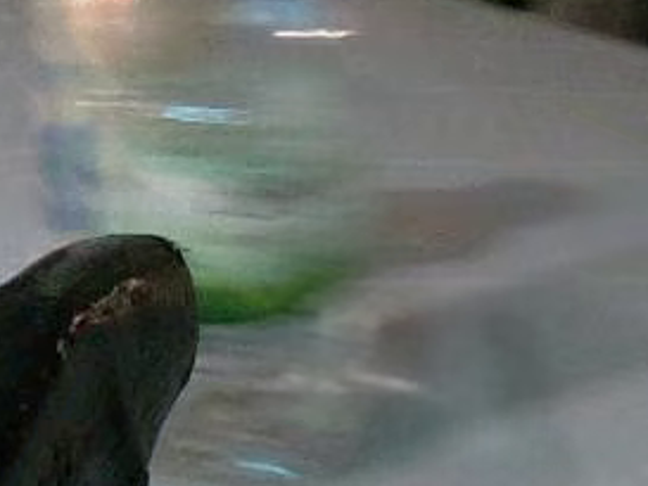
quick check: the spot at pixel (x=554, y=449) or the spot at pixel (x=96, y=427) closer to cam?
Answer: the spot at pixel (x=96, y=427)
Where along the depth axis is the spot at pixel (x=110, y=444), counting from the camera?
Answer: 7.9 cm
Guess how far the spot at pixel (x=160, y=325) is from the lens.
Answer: 8.7 cm
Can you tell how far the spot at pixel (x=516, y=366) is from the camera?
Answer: 29.0 cm
